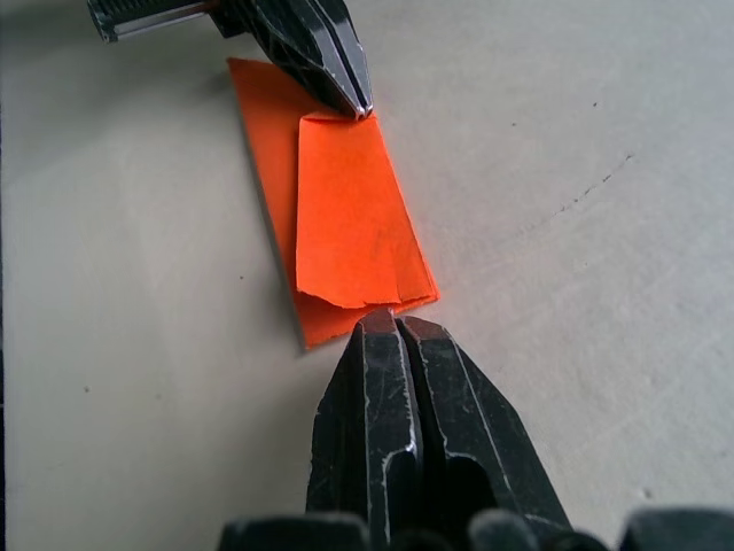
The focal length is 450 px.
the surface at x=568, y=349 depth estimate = 10.3 cm
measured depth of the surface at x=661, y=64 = 13.9 cm
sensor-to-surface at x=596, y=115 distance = 13.5 cm
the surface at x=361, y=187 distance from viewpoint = 14.1 cm
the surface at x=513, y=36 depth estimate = 16.1 cm
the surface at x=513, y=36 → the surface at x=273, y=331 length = 13.4 cm
